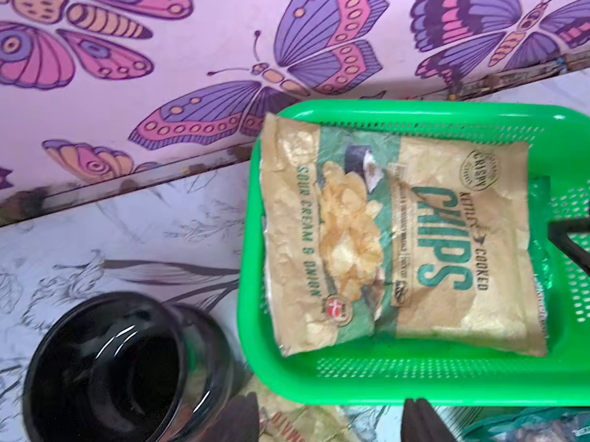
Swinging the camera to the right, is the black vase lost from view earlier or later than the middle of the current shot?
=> earlier
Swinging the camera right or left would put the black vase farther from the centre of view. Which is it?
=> right
